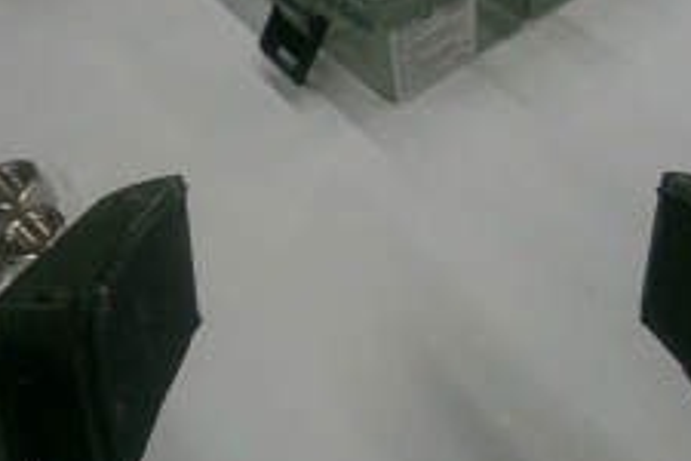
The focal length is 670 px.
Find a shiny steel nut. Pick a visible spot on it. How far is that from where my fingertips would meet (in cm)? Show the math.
Where the fingertips would meet: at (426, 275), depth ≈ 11.2 cm
Shiny steel nut: at (32, 228), depth ≈ 20.3 cm
Ahead = object depth - fingertip depth = 20.3 - 11.2 = 9.1 cm
Right of the fingertips ≈ -11.3 cm
Down from the fingertips ≈ -0.9 cm
Straight-line distance = √(ahead² + right² + down²) = √(9.1² + (-11.3)² + (-0.9)²) = 14.5 cm
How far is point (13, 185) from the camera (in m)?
0.21
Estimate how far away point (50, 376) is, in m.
0.07
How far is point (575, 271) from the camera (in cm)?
18.2
